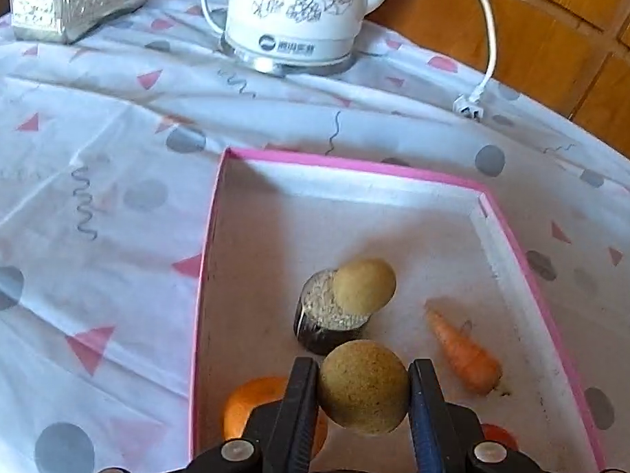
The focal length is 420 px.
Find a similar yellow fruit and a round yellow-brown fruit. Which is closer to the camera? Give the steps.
Similar yellow fruit: at (365, 284), depth ≈ 17.8 cm
Round yellow-brown fruit: at (363, 393), depth ≈ 10.5 cm
Depths: 10.5 < 17.8
Closer: round yellow-brown fruit
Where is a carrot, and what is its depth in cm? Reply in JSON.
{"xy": [464, 353], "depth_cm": 20.9}
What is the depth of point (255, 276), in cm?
22.1
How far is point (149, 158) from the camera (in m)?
0.262
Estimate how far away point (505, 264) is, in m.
0.266
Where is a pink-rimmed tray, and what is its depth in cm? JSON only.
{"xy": [343, 167], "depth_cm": 26.9}
